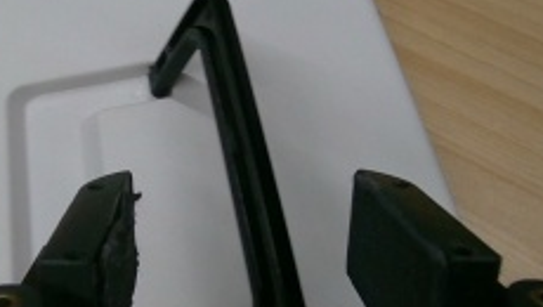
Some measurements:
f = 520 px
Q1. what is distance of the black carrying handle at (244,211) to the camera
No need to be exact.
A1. around 0.13 m

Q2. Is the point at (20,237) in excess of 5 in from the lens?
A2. yes

